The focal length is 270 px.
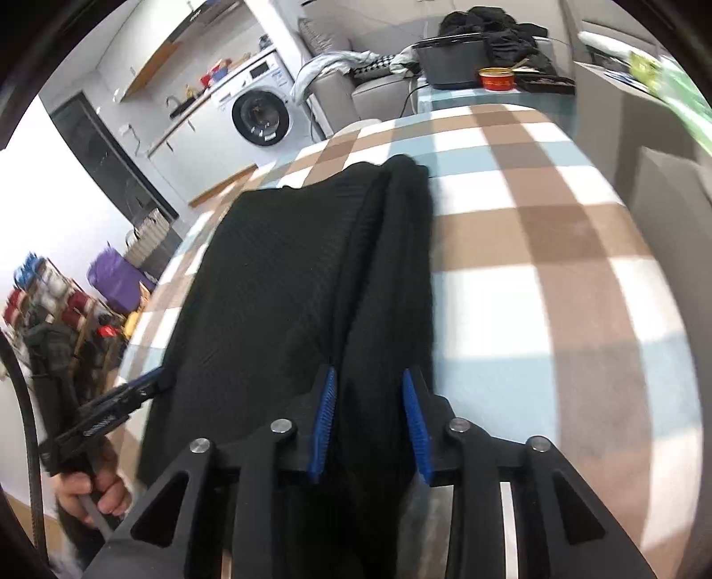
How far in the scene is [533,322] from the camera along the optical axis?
14.4 cm

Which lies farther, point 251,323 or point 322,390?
point 251,323

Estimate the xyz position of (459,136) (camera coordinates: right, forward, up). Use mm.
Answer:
(113, 278, 213)

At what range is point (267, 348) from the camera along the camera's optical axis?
18.1cm

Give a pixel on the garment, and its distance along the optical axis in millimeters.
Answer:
[276,276], 212 millimeters

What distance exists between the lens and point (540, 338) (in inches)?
5.41

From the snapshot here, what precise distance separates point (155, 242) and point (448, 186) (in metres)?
1.650

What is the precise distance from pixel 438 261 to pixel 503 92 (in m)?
0.831

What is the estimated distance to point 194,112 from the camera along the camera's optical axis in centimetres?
155.8

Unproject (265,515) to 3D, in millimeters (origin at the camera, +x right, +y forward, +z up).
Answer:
(-21, 43, -43)

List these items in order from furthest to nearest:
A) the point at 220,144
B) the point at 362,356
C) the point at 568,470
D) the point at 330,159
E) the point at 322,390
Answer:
the point at 220,144 → the point at 330,159 → the point at 362,356 → the point at 322,390 → the point at 568,470

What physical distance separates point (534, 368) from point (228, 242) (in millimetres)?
303

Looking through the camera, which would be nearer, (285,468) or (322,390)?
(285,468)

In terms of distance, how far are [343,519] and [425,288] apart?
14.1cm

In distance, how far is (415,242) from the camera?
186 mm

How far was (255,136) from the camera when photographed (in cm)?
167.6

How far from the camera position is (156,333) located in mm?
312

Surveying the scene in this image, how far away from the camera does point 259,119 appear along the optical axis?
163.4cm
